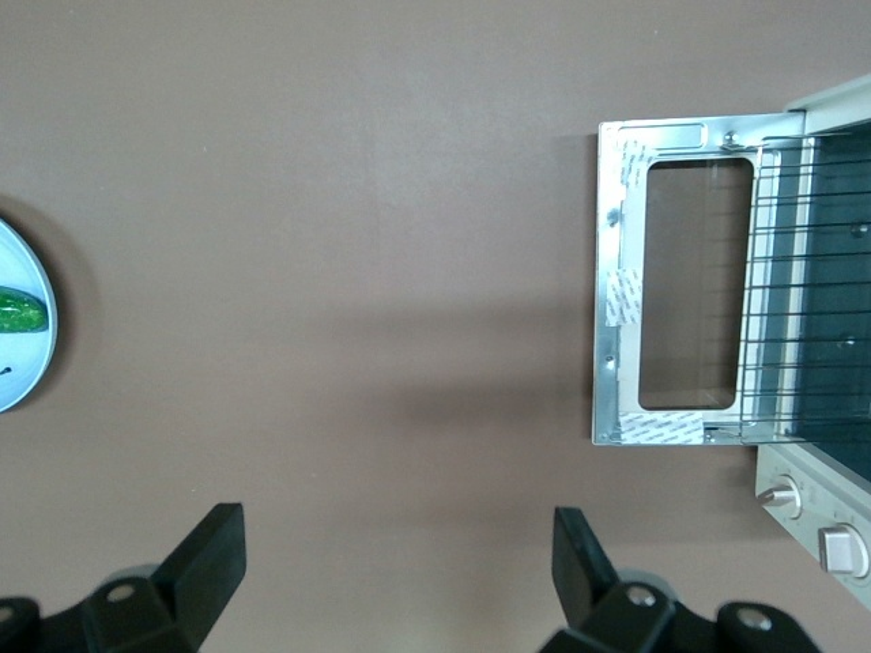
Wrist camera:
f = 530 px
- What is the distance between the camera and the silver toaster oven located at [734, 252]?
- about 48.9 cm
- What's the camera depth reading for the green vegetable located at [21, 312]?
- about 49.3 cm
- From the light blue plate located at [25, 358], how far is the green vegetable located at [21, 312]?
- about 5.7 cm
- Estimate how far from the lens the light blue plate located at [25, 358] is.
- about 52.1 cm
